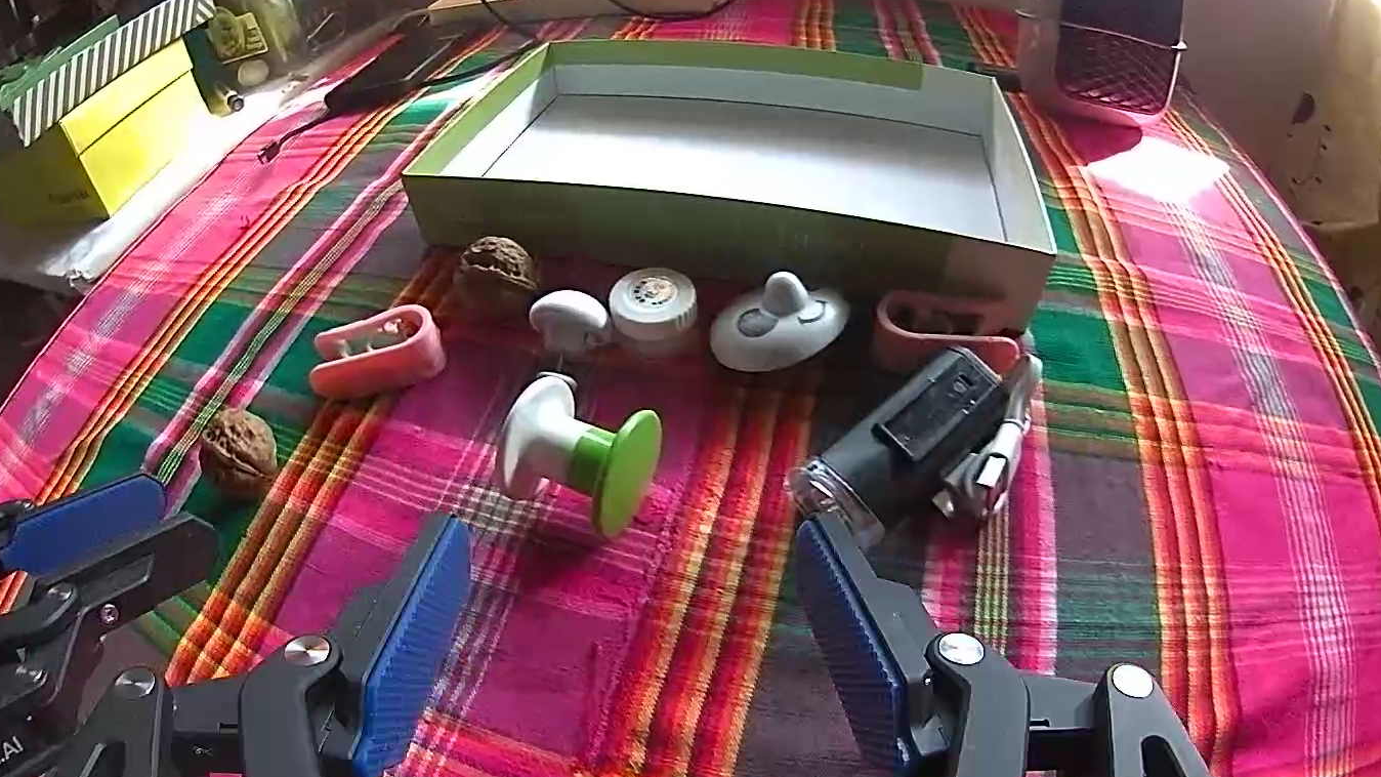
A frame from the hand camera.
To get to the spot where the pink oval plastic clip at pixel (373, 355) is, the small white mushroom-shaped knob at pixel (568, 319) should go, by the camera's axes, 6.4 centimetres to the left, 1.1 centimetres down and 0.3 centimetres forward.
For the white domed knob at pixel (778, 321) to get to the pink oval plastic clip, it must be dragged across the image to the left.
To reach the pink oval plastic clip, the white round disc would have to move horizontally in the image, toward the left.
